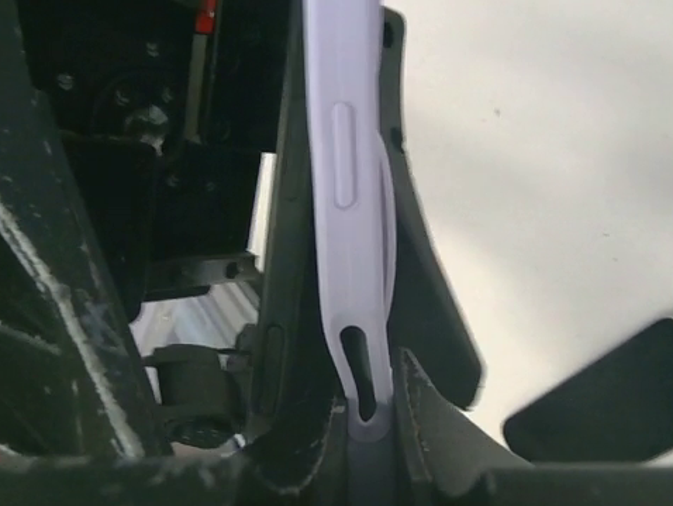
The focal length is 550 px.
Out of the spot at pixel (180, 337) and the spot at pixel (518, 189), which is closer in? Reply in plain English.
Between the spot at pixel (180, 337) and the spot at pixel (518, 189), the one more in the foreground is the spot at pixel (518, 189).
Can you measure the spot at pixel (242, 82) to the spot at pixel (518, 189) (centimetres)? A rough figure will do. Reply in plain English.
The direct distance between the spot at pixel (242, 82) and the spot at pixel (518, 189) works out to 29 cm.
Which has the larger distance to the camera, the spot at pixel (562, 350) or the spot at pixel (294, 320)? Reply in plain English.
Ranking the spot at pixel (562, 350) and the spot at pixel (294, 320) by depth, the farther comes out as the spot at pixel (562, 350).
Looking at this photo, would you say the spot at pixel (596, 126) is nearer to the camera than the spot at pixel (242, 82)? Answer yes or no.
no
